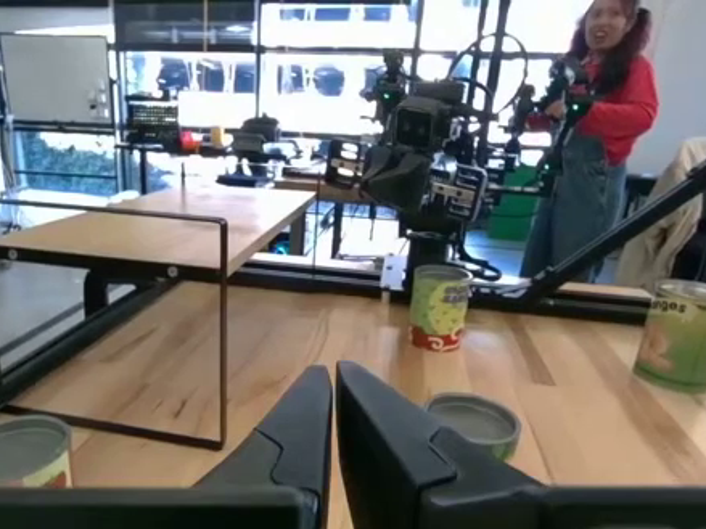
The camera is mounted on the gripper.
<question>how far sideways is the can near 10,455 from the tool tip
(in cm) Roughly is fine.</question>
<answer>left 17</answer>
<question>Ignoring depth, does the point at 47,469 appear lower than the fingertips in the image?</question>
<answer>yes</answer>
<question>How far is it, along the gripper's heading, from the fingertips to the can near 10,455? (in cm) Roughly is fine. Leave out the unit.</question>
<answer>16</answer>
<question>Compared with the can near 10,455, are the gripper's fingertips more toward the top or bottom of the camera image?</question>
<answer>top</answer>
